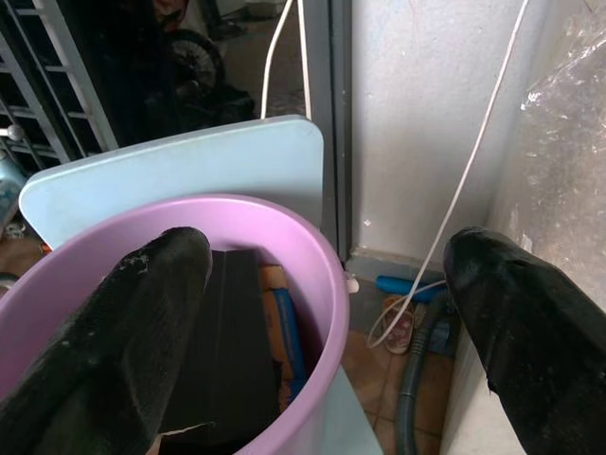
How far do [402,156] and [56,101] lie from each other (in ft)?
3.171

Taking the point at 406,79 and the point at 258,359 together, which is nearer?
the point at 258,359

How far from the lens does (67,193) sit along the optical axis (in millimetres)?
439

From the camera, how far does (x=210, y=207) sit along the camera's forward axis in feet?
1.470

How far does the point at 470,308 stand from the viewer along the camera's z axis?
9.0cm

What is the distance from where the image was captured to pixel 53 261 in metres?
0.400

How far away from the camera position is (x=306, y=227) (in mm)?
400

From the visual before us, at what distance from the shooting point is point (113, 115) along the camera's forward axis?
1122 millimetres

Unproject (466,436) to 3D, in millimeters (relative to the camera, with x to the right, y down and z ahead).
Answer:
(212, 270, 500)

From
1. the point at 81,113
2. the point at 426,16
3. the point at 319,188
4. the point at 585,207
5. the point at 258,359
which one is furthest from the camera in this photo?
the point at 81,113

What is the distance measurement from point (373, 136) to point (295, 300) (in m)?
0.534

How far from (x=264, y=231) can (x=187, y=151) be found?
5.29 inches

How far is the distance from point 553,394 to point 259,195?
0.461m

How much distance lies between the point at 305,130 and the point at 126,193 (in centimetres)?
23.0

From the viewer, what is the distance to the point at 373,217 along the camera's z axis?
1.017 m

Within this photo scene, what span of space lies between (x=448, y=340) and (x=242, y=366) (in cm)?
73.4

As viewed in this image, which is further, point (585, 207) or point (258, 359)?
point (258, 359)

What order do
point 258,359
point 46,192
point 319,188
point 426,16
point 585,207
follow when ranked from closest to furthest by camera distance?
point 585,207 < point 258,359 < point 46,192 < point 319,188 < point 426,16

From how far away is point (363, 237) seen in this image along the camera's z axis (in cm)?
107.5

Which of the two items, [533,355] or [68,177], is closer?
[533,355]

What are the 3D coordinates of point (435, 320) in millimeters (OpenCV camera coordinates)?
(325, 226, 954)

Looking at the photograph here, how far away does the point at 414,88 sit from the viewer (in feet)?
2.576

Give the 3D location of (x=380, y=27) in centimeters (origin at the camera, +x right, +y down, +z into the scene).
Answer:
(14.6, -39.0, 73.5)
